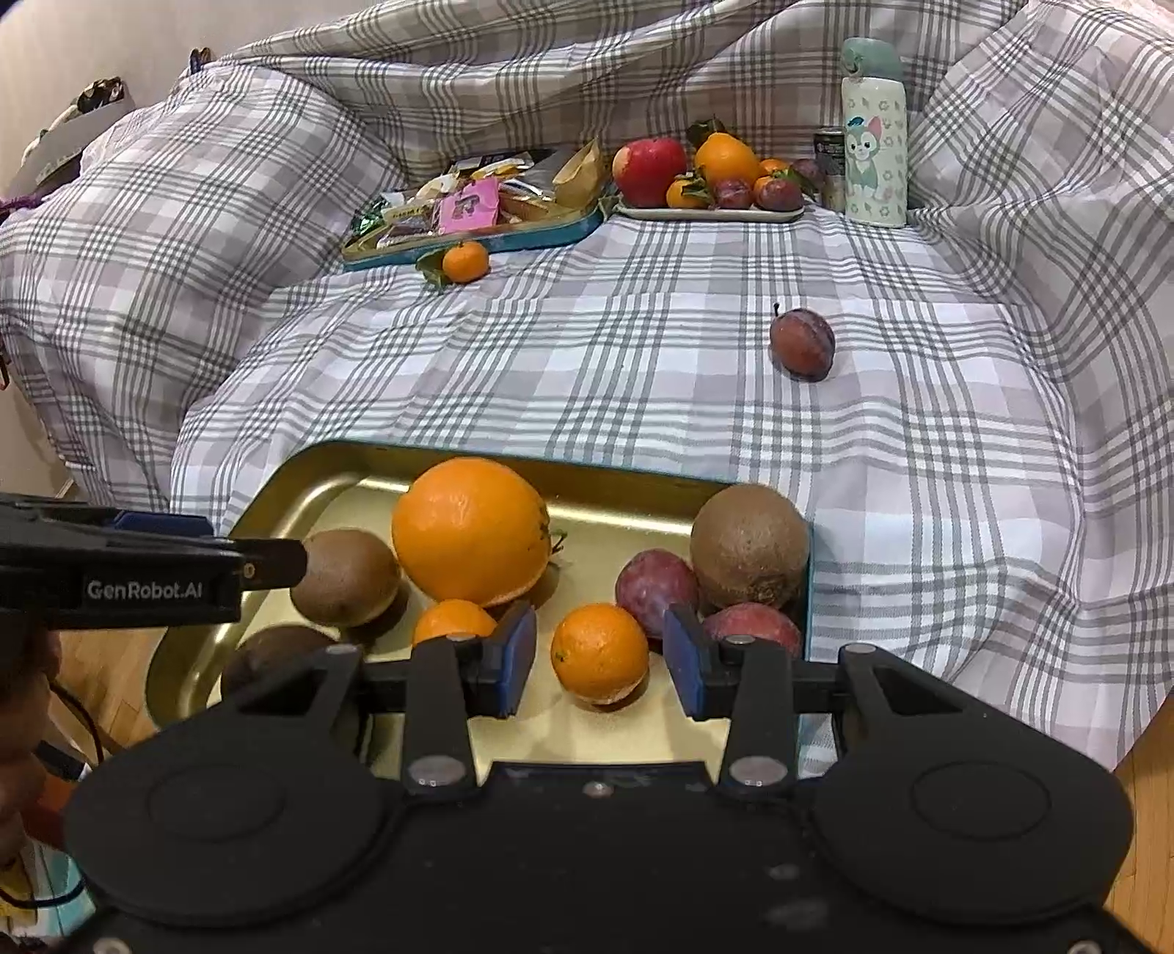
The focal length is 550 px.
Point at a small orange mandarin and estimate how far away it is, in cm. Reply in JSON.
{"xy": [600, 652], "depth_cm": 20.4}
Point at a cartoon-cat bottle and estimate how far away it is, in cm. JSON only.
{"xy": [874, 147], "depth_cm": 39.4}
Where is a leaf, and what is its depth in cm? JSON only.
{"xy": [433, 266], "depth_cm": 47.5}
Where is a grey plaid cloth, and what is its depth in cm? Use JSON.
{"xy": [602, 353], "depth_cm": 35.6}
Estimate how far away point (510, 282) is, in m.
0.439
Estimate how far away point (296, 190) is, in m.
0.513
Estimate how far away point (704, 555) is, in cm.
22.8
